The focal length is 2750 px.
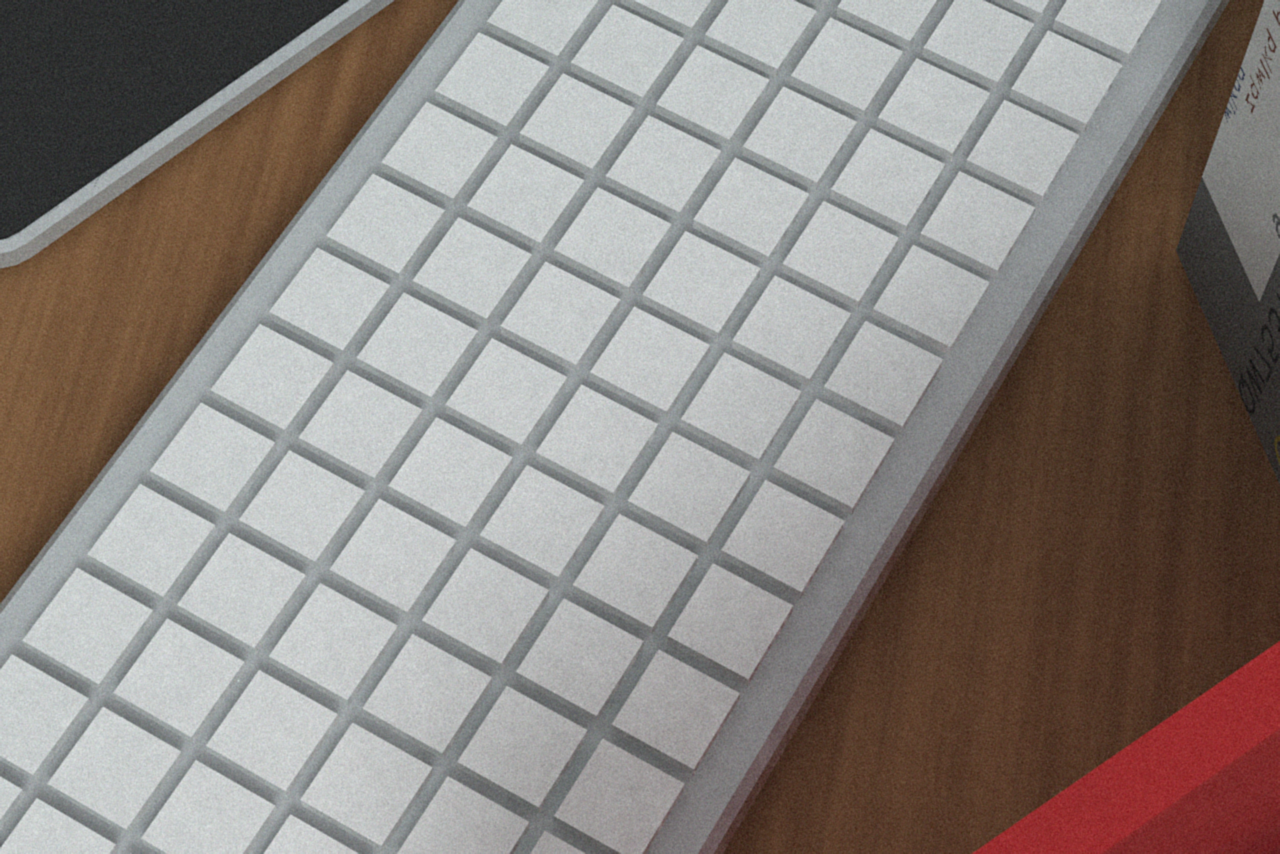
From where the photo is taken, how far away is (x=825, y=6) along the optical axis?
542 mm

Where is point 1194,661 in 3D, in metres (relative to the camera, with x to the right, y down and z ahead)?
(0.099, 0.042, 0.493)

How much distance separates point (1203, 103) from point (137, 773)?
24.8cm

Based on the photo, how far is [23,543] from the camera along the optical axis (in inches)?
19.69

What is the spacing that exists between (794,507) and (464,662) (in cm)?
6.5

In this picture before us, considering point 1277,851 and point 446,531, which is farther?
point 446,531

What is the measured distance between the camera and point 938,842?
18.74 inches

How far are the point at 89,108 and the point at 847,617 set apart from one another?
0.180 meters

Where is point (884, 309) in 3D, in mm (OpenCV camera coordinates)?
(45, -22, 506)

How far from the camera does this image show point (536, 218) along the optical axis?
0.515m

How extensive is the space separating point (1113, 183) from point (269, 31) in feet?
0.550

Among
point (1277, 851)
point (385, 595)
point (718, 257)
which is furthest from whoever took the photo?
point (718, 257)

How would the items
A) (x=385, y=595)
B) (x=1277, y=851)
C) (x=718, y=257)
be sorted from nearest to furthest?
(x=1277, y=851), (x=385, y=595), (x=718, y=257)

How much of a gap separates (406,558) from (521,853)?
2.24 inches

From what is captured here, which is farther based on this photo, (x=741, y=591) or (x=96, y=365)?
(x=96, y=365)

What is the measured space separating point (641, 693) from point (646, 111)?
122mm

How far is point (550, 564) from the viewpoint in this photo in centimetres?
48.1

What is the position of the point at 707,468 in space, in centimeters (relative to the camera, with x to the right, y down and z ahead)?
(1.2, 0.7, 49.0)

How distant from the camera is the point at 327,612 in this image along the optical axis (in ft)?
1.562

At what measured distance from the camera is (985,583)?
0.499m

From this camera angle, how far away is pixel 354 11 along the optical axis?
549 millimetres

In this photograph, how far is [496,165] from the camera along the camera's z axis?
0.520m
